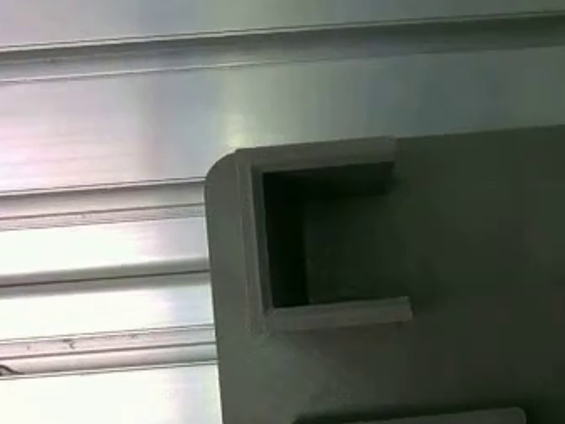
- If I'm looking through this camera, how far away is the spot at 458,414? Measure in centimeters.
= 15
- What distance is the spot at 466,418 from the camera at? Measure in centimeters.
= 15
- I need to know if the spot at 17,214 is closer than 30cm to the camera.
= Yes.
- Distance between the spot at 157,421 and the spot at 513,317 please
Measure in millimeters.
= 98
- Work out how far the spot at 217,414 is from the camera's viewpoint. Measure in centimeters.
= 18
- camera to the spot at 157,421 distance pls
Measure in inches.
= 7
